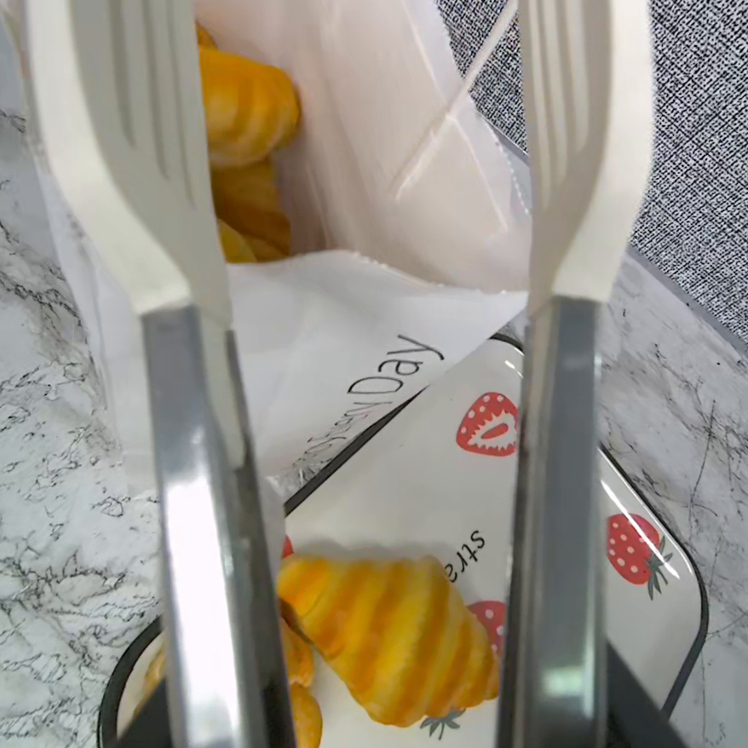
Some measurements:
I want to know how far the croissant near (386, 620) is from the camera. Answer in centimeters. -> 31.7
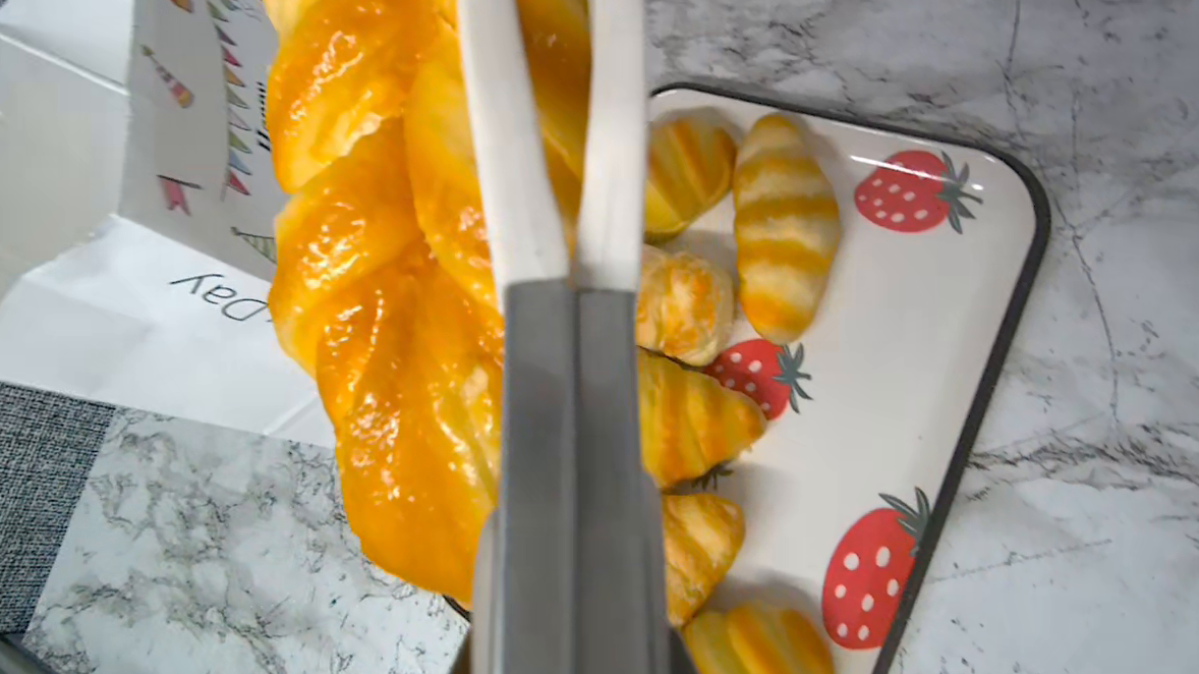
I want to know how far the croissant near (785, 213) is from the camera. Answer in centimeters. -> 38.8
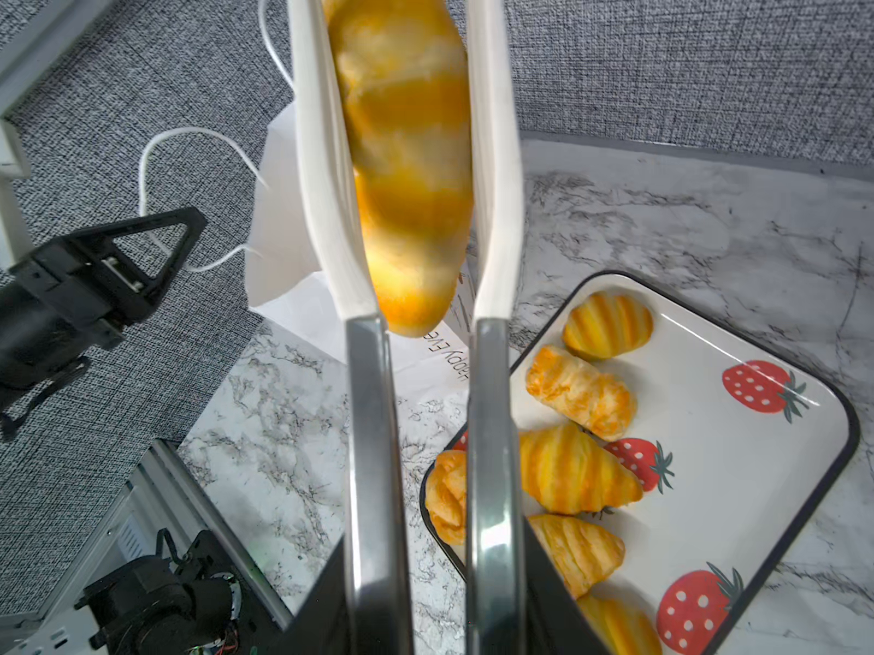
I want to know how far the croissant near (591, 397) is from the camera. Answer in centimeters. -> 36.4
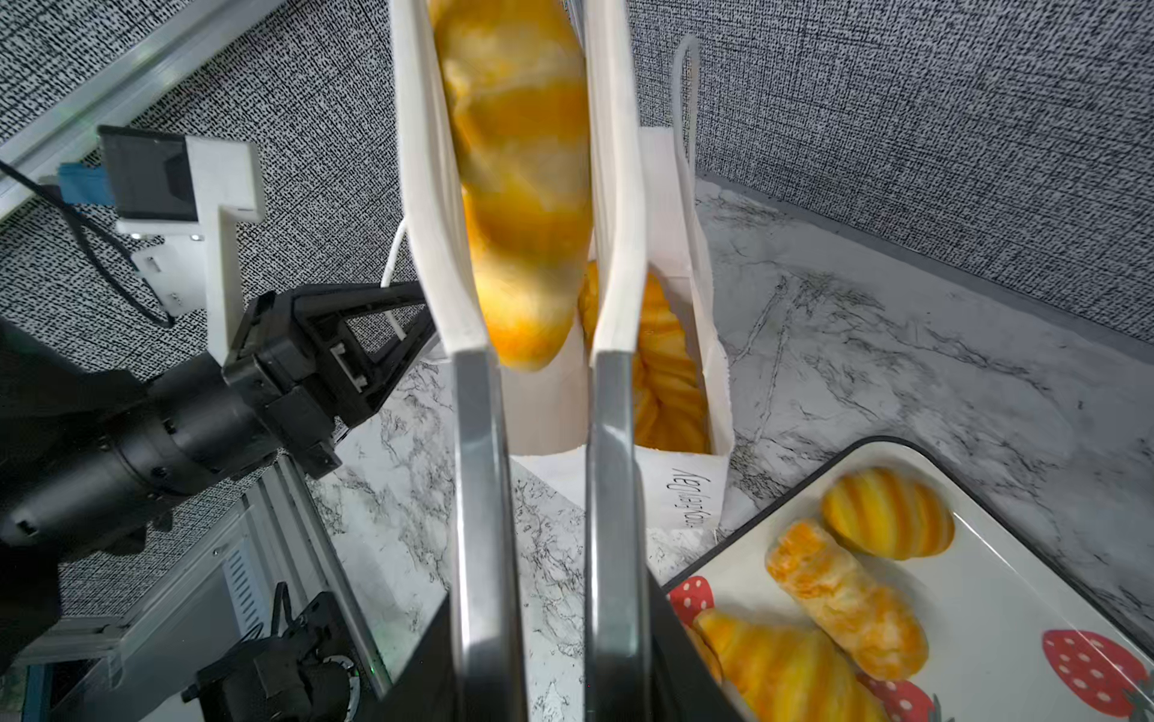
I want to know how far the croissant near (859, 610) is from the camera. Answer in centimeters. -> 30.7
